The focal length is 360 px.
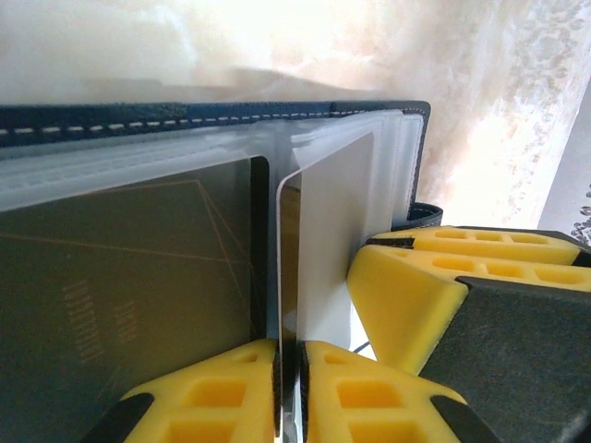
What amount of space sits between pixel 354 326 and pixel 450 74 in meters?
0.108

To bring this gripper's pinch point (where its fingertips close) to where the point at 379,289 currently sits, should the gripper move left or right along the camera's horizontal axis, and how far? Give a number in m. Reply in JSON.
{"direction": "right", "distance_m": 0.024}

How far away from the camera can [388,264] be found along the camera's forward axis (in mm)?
100

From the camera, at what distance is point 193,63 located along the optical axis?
0.220ft

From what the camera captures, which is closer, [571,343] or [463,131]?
[571,343]

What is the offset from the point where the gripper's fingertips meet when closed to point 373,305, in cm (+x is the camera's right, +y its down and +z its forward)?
(2.3, -1.1, 0.9)

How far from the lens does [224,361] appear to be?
0.250 ft

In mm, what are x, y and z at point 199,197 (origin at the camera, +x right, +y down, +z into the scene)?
(-17, -5, 66)

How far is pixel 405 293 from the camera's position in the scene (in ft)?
0.302

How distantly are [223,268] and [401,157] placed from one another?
0.250ft

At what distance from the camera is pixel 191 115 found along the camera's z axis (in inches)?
2.70

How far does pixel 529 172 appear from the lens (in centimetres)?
33.8

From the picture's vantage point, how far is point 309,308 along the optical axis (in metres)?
0.099

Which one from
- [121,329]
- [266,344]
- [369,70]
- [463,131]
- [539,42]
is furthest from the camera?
[539,42]

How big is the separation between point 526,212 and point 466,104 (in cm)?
28.9

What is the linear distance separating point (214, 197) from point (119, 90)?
24 mm

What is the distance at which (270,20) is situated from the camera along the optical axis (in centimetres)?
7.6

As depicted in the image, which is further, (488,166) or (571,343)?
(488,166)

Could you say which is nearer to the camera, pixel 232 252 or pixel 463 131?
pixel 232 252

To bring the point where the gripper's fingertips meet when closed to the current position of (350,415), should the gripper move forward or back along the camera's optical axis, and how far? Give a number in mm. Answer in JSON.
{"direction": "back", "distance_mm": 36}

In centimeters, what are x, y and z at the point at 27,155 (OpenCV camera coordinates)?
(-3.7, -1.0, 5.0)

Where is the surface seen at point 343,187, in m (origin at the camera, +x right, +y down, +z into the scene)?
(0.015, -0.010, 0.098)

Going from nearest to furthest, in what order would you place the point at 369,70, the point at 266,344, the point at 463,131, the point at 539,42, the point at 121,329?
1. the point at 121,329
2. the point at 266,344
3. the point at 369,70
4. the point at 463,131
5. the point at 539,42

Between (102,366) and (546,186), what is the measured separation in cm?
51.7

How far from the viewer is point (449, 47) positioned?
14.0 centimetres

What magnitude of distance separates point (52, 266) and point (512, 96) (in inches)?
9.98

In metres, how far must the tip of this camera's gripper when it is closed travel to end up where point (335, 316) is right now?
0.026
